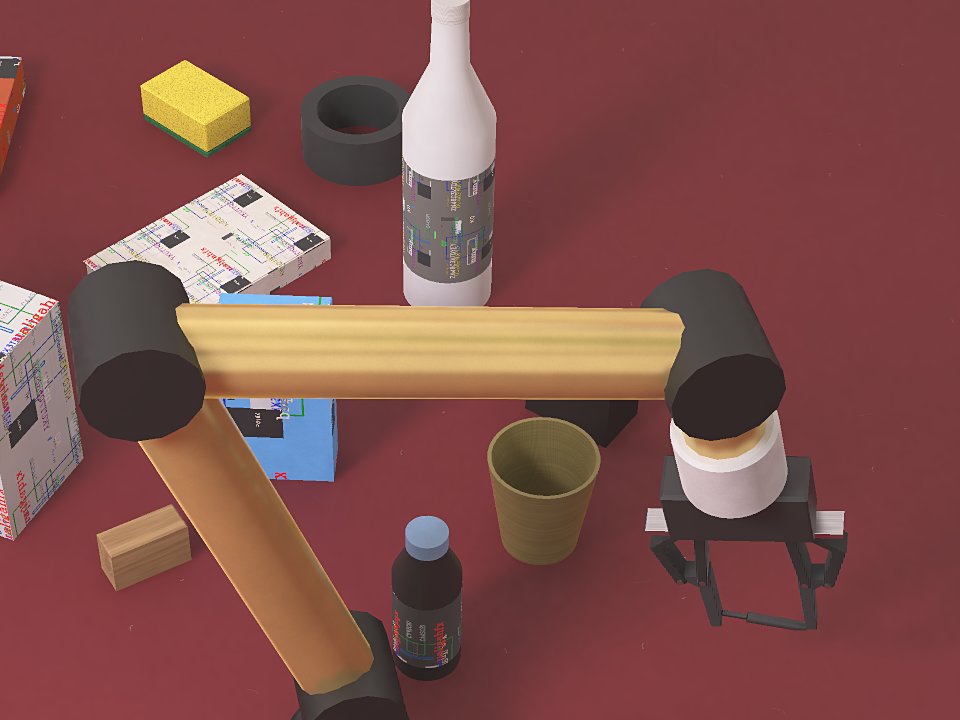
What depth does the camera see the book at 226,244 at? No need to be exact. 1.8 metres
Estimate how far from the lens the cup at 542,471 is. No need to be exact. 1.6 metres
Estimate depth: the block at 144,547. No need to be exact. 1.6 metres
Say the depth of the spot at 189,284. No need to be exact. 1.8 metres
